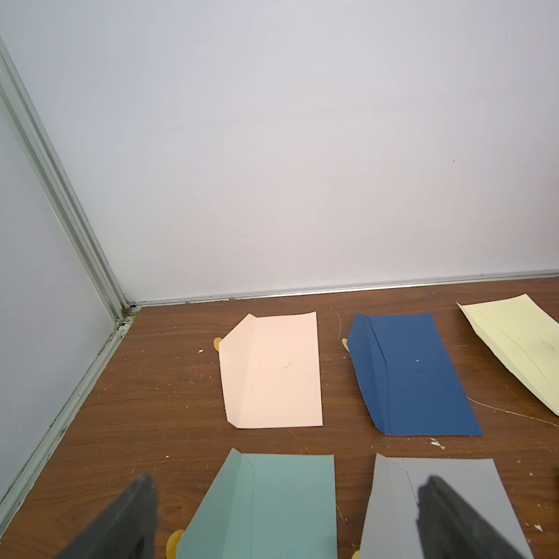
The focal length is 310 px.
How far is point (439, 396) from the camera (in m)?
0.410
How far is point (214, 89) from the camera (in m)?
0.475
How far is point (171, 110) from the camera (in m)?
0.496
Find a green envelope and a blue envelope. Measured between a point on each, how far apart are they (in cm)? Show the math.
Green envelope: pixel (267, 511), depth ≈ 32.6 cm
Blue envelope: pixel (412, 391), depth ≈ 42.0 cm
Offset across the image ≈ 21.1 cm
Depth offset = 42.0 − 32.6 = 9.4 cm
Total distance = √(offset across the image² + depth offset²) = √(21.1² + 9.4²) = 23.1 cm
